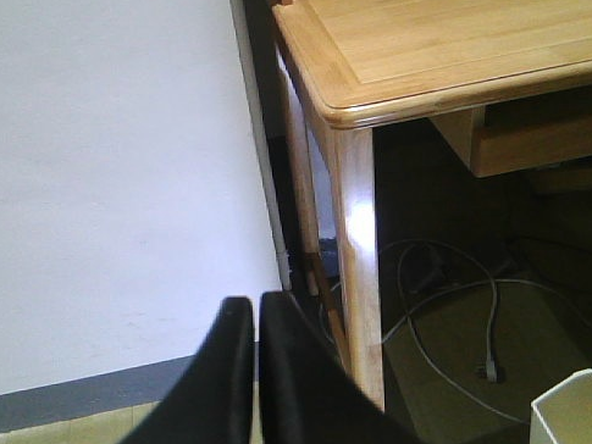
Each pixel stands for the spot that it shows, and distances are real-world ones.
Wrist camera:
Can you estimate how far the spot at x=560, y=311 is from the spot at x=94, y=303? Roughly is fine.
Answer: ~93 centimetres
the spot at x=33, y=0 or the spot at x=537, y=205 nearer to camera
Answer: The spot at x=33, y=0
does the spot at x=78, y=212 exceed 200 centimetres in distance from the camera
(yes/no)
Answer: No
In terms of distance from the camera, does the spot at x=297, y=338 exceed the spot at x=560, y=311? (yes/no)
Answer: No
